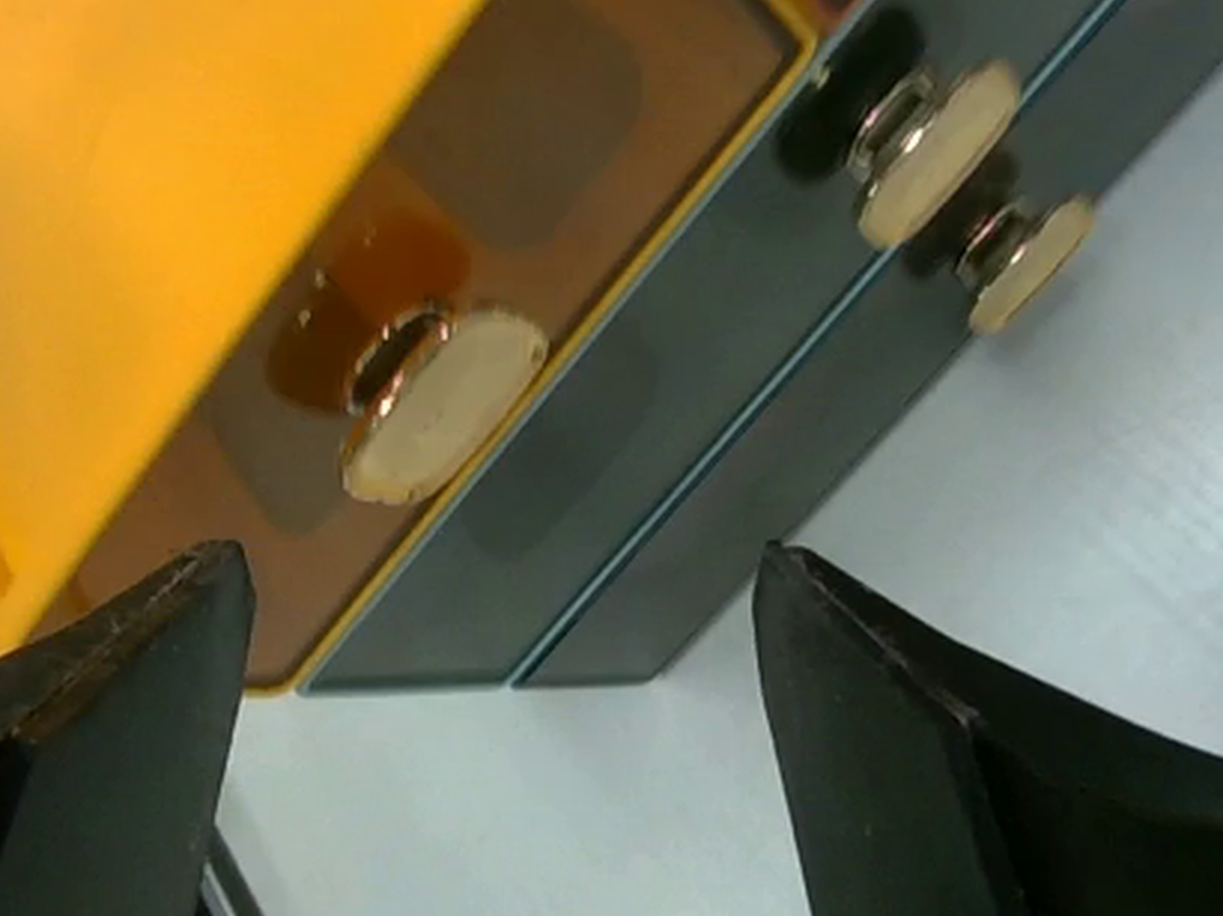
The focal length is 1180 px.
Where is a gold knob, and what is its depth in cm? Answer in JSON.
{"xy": [920, 138], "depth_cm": 22.1}
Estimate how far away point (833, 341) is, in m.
0.278
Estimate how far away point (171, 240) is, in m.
0.184
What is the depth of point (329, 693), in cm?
24.9
